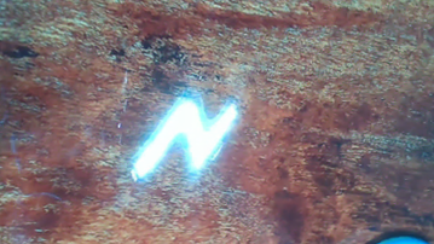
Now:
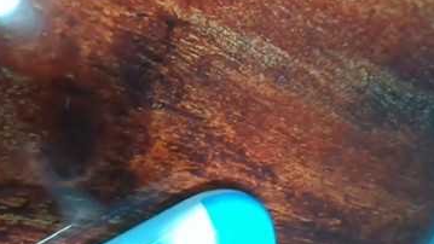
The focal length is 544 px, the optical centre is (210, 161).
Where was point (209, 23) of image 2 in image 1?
[364, 136]
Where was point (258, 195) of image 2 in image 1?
[424, 236]
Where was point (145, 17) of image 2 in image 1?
[323, 144]
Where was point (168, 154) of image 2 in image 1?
[352, 220]
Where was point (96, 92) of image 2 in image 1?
[300, 193]
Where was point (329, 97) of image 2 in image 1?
out of view
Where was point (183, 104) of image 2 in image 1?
[356, 187]
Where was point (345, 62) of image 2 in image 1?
out of view
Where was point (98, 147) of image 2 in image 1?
[307, 225]
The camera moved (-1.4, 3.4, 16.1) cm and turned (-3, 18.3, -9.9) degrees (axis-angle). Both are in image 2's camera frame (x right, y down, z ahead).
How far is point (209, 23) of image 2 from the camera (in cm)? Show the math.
Match in image 1: (364, 136)
Lens distortion: small
Corrected for the turn = (364, 136) rotated by (3, -18.3, 9.9) degrees = (192, 120)
Disparity in y = 120 − 23 = 97 px
Pixels from centre = 120 − 161 = -41 px
Depth = (focal length × move down − pixels from centre × move ahead) / disparity = (544 × 3.4 − (-41) × 16.1) / 97 = (1849.6 − (-660.1)) / 97 = 2509.7 / 97 = 25.9 cm
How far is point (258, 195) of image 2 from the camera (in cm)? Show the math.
Match in image 1: (424, 236)
Lens distortion: small
Corrected for the turn = (424, 236) rotated by (3, -18.3, 9.9) degrees = (228, 222)
Disparity in x = 228 − 258 = -30 px
Pixels from centre = 228 − 210 = 18 px
Depth = (focal length × move right − pixels from centre × move ahead) / disparity = (544 × (-1.4) − 18 × 16.1) / (-30) = (-761.6 − 289.8) / (-30) = -1051.4 / (-30) = 35.0 cm
